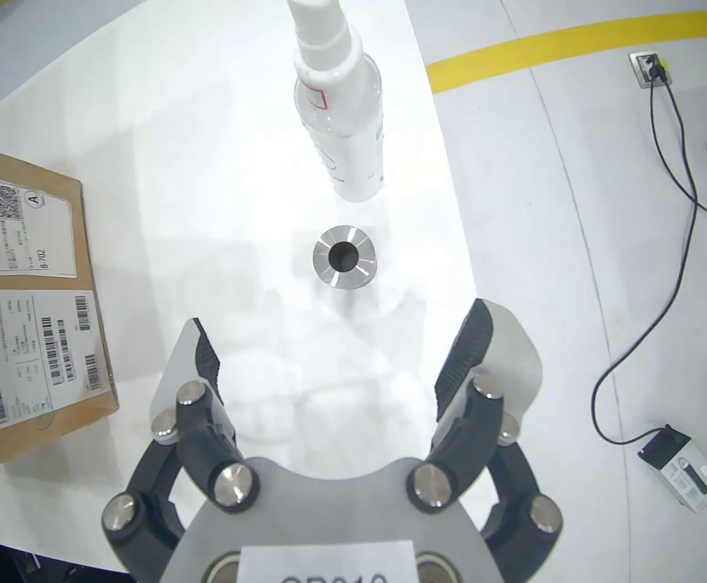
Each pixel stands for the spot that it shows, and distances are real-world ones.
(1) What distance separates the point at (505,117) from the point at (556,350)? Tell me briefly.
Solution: 67.8 centimetres
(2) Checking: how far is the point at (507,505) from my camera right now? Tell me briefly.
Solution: Close to 6.8 centimetres.
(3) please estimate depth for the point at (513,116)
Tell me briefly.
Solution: 72.4 centimetres from the camera.
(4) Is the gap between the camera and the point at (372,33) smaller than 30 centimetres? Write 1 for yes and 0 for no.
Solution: 1
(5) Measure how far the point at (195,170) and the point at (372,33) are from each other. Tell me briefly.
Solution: Straight line: 18.8 centimetres.
